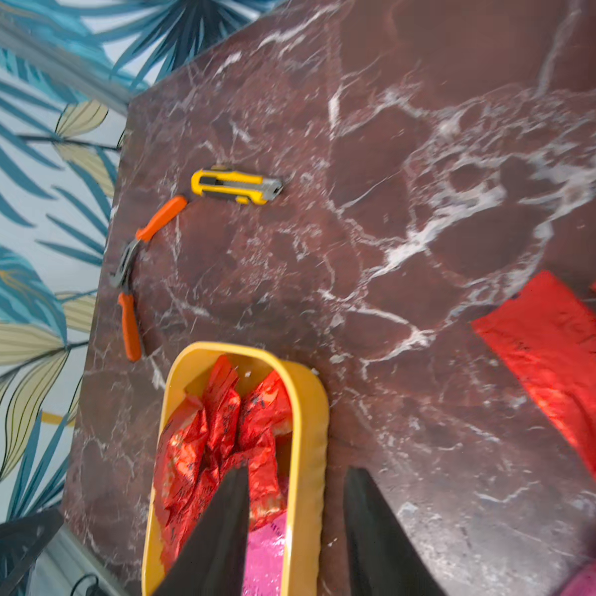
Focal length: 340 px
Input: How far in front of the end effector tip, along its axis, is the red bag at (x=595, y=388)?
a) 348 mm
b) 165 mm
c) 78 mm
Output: c)
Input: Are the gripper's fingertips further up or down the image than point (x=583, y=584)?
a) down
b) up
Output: b)
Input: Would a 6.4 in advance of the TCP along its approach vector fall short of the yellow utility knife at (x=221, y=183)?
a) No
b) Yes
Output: b)
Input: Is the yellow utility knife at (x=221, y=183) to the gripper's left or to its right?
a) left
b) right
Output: a)
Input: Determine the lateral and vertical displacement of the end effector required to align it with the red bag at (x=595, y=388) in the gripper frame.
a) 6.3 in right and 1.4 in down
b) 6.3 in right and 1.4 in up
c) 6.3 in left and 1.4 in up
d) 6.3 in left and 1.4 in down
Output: a)
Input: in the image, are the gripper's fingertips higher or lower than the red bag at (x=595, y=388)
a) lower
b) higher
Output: a)
